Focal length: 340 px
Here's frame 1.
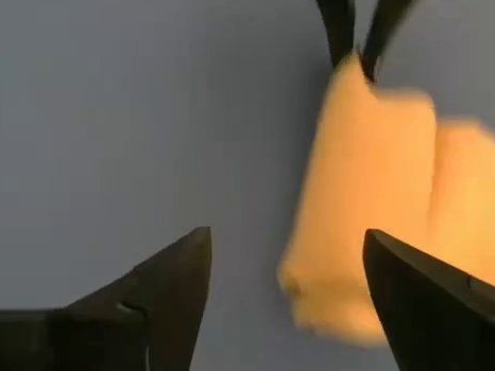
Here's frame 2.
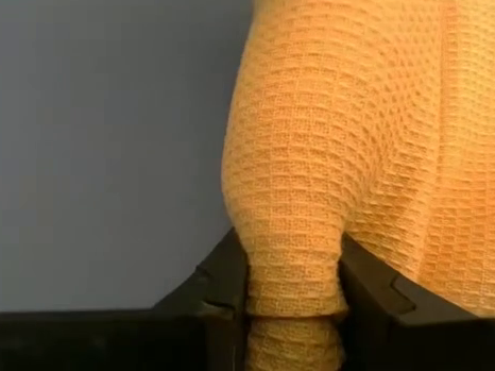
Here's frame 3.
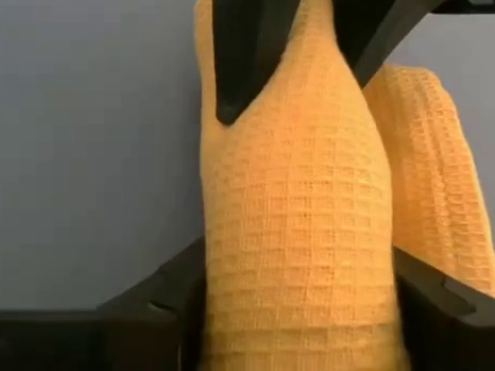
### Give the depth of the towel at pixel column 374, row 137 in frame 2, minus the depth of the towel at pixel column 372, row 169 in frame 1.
-0.082 meters

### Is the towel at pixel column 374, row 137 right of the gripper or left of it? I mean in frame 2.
right

